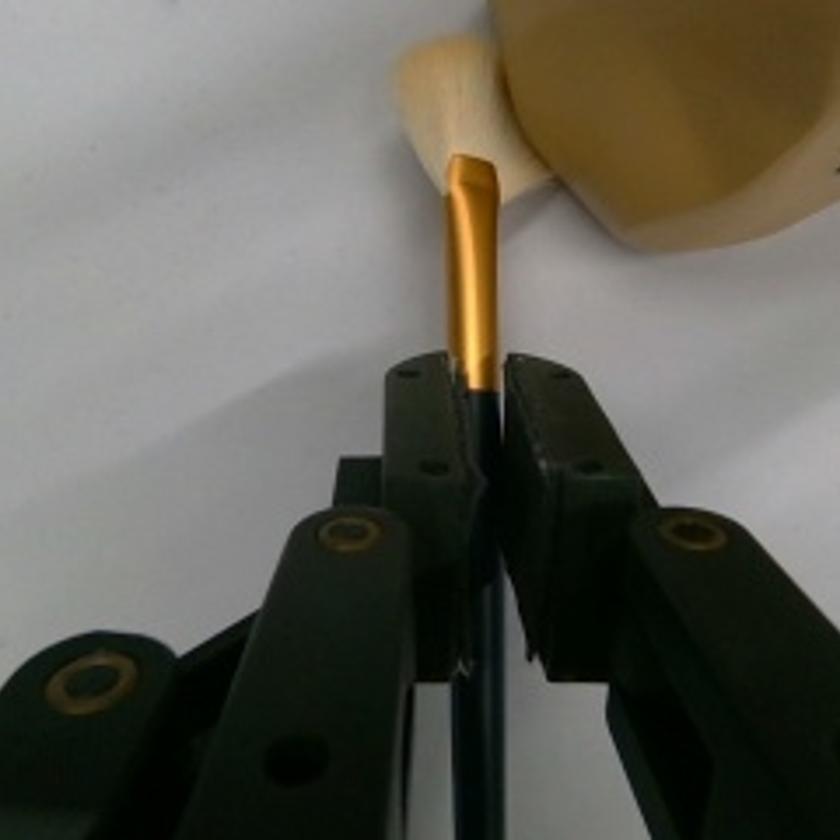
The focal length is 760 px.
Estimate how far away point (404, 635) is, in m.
0.061
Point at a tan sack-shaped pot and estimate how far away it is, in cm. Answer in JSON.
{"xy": [712, 113], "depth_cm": 8.8}
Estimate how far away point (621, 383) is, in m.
0.122
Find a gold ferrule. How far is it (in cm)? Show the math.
Location: (470, 201)
Edge pixels: (472, 159), (472, 390)
Size in the image = 390 - 159 = 231 px
Physical size ≈ 3.1 cm
Distance = focal length * physical size / size in the image = 760 * 3.1 / 231 = 10.2 cm
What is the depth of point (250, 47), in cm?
12.4
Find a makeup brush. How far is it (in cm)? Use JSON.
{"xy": [474, 155], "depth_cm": 10.2}
